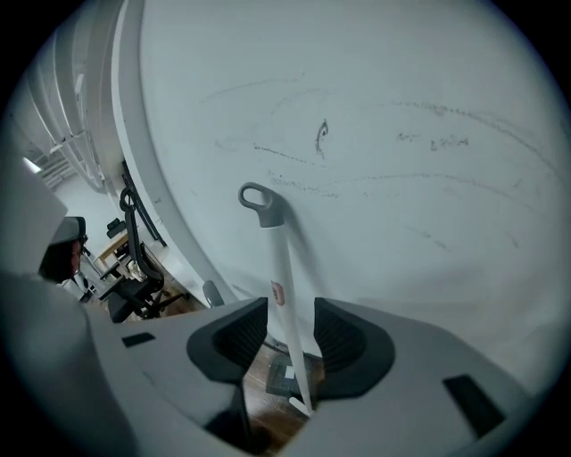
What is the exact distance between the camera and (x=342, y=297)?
0.489 ft

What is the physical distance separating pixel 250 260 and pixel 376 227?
0.17 meters

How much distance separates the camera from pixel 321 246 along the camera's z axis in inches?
4.80

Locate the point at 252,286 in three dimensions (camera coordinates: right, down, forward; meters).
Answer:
(-0.071, 0.111, 0.260)

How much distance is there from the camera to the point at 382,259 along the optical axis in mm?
98

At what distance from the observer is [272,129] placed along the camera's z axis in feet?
0.27

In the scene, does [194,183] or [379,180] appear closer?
[379,180]

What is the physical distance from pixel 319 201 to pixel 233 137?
9.3 cm

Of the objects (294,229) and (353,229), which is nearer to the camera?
(353,229)

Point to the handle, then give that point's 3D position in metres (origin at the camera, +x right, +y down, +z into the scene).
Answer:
(280, 277), at (-0.007, 0.044, 0.126)

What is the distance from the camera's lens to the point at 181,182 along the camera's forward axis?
0.18m

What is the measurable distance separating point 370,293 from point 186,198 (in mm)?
296

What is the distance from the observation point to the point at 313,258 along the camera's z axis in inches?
5.31

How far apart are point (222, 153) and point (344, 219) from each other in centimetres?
12.7

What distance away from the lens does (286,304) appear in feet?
0.42

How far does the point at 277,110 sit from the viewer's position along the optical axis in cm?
7.3

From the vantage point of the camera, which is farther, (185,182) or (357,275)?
(185,182)

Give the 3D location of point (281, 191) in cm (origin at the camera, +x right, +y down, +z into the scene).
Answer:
(-0.5, -3.4, 10.9)
